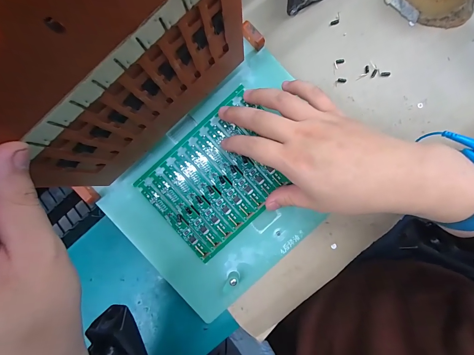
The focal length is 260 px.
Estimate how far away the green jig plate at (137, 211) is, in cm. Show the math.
Edge pixels: (124, 234), (292, 77)
Real size ≈ 26.0 cm
Apparent size = √((292 - 124)² + (234 - 77)²) = 230 px
Distance from the camera = focal length · real size / apparent size = 260 · 26.0 / 230 = 29.4 cm
